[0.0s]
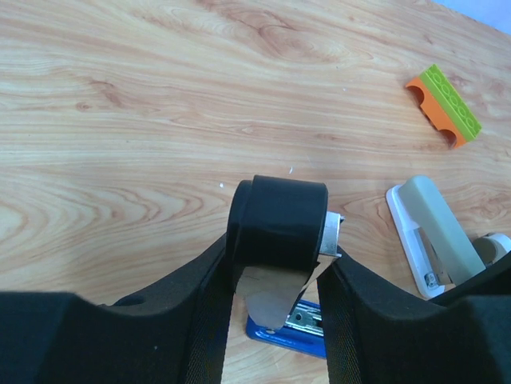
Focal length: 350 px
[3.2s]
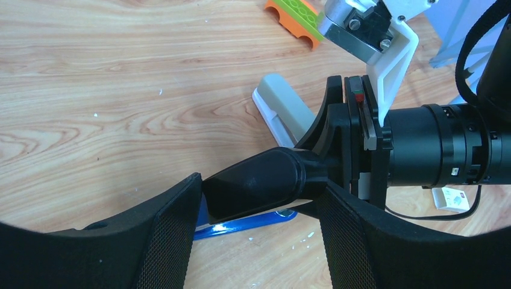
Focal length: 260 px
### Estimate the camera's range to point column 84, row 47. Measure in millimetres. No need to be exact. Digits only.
252

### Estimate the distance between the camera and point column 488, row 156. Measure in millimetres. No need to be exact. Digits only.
152

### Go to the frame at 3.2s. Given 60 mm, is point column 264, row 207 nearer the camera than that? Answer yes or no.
No

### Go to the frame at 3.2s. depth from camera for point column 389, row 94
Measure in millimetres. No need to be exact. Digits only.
151

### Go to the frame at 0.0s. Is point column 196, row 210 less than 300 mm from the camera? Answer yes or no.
Yes

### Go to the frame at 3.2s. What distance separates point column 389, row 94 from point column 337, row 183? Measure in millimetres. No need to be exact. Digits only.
61

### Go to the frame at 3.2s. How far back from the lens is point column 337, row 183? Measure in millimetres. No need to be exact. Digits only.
166

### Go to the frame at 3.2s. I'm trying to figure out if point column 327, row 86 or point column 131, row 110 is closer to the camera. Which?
point column 327, row 86

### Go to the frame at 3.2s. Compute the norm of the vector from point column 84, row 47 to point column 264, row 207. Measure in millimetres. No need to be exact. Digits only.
250

